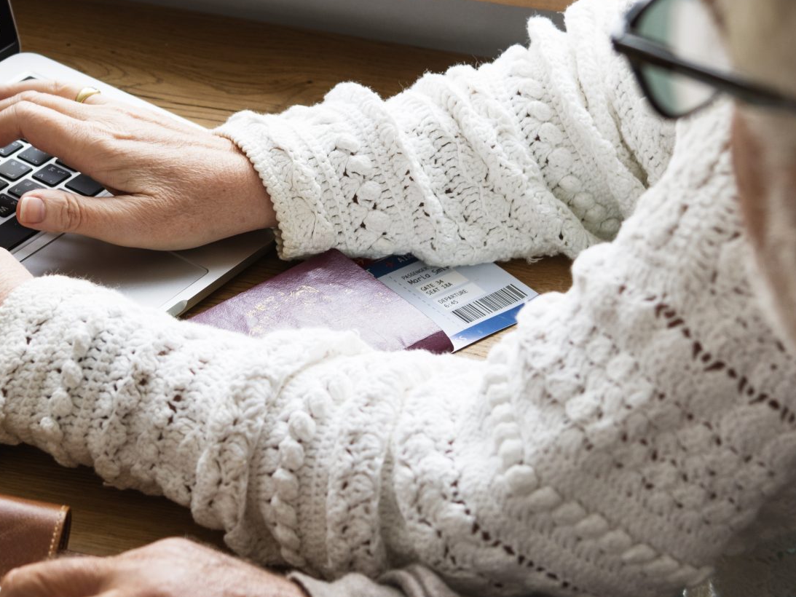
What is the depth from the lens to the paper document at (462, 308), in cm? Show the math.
Opposite edges: (367, 267), (535, 296)
True span parallel to the image plane ≈ 11.9 cm
Apparent span = sqrt((535 - 367)^2 + (296 - 267)^2) = 170 px
Focal length ≈ 1580 px
Depth = focal length * true span / apparent span = 1580 * 11.9 / 170 = 110.6 cm
